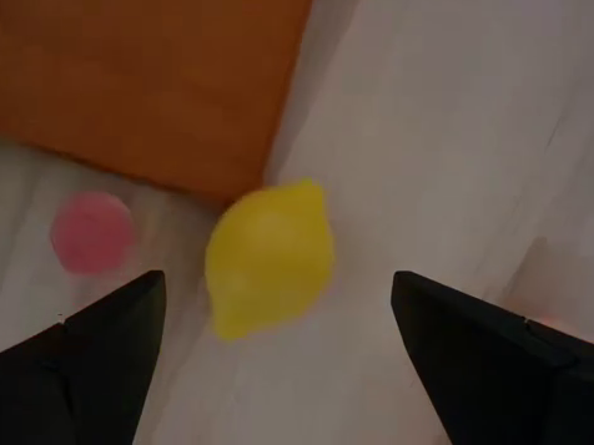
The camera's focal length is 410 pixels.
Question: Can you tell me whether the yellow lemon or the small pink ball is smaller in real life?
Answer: The small pink ball

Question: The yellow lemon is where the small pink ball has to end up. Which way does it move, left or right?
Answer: Right

